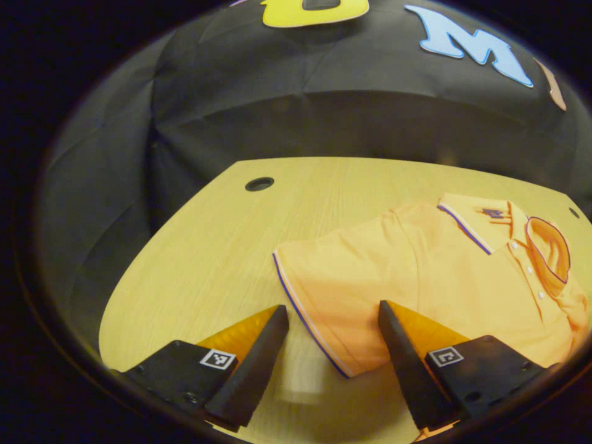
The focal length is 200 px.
foreground pick, point (287, 183) vs point (164, 208) - point (287, 183)
depth to point (374, 254) - 18.7 centimeters
range point (436, 102) to point (343, 201) - 36.7 centimeters
spatial distance point (164, 208) to point (377, 187) - 83.7 centimeters
point (343, 201) distance from lens - 27.5 centimeters
point (287, 260) z distance from camera - 19.5 centimeters
d(point (374, 254), point (287, 183)) - 22.4 centimeters
